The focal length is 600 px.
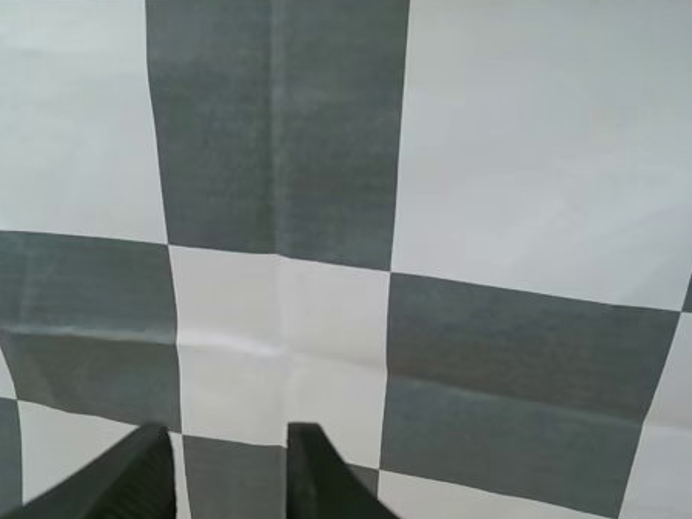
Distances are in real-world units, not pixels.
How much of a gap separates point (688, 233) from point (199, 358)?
317 millimetres

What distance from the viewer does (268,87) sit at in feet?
1.159

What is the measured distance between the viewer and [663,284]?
0.330 meters

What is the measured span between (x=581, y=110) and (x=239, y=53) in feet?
0.624

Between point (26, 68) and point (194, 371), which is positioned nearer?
point (26, 68)

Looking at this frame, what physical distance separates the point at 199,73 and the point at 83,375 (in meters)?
0.256

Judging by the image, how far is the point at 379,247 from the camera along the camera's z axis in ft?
1.214

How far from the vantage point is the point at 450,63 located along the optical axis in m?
0.327

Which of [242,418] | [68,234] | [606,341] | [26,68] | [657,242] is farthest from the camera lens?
[242,418]

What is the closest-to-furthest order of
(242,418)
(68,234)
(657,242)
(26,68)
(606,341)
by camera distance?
(657,242), (606,341), (26,68), (68,234), (242,418)

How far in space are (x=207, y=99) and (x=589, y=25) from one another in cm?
21.2

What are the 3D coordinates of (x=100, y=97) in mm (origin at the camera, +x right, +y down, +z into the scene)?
(-158, -104, 376)

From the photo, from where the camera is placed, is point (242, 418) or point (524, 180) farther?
point (242, 418)

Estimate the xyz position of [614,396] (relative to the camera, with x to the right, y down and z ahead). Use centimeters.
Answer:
(15.8, 8.2, 36.3)

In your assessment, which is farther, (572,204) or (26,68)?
(26,68)

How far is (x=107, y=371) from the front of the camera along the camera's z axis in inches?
17.75

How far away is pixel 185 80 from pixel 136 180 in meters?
0.077

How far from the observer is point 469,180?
343 mm

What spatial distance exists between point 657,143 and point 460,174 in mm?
97

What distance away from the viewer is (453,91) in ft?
1.085

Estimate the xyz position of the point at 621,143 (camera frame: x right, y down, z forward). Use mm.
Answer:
(139, -58, 316)

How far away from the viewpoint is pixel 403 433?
41.6 cm

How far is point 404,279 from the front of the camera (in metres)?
0.372
